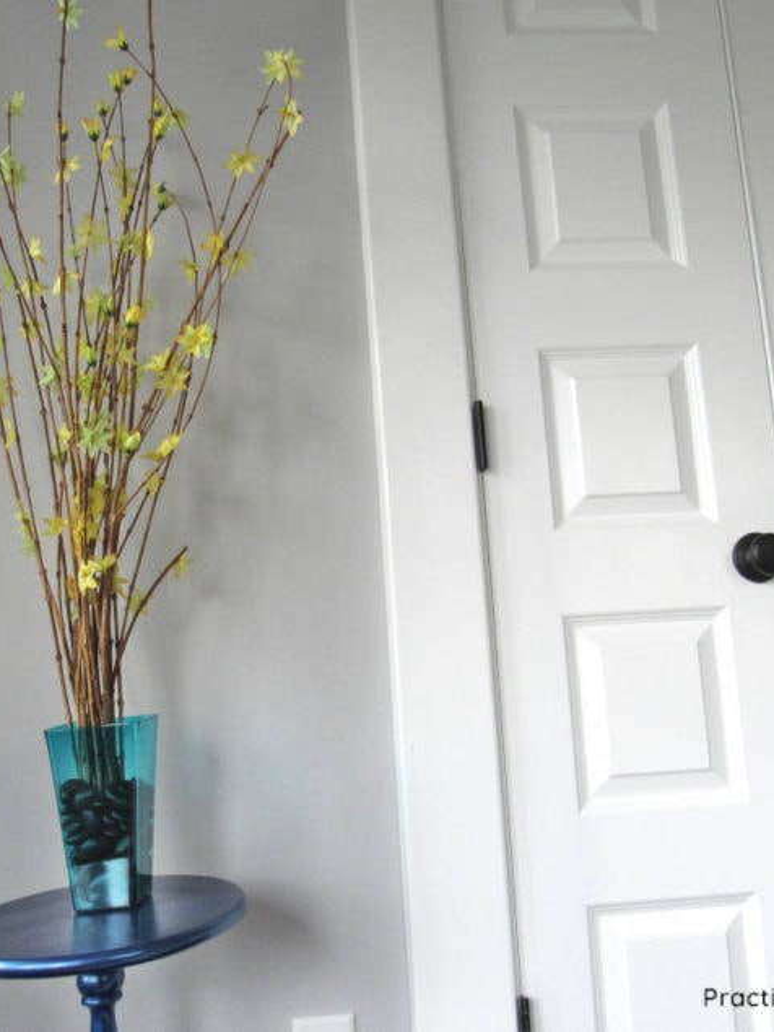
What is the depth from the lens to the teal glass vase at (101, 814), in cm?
113.9
